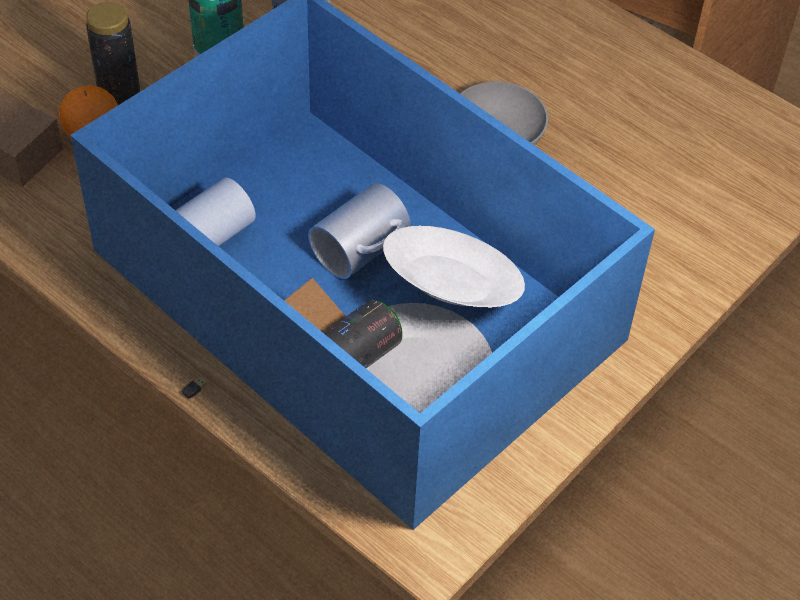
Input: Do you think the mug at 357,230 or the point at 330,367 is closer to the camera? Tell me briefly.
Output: The nearer one is the point at 330,367.
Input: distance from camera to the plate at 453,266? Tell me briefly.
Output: Looks like 1.9 m.
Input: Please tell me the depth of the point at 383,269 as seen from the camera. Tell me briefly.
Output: 2.0 m, roughly.
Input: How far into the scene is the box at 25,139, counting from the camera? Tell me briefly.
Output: About 2.1 m from the camera.
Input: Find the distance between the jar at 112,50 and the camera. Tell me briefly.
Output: It's roughly 2.1 m from the lens.
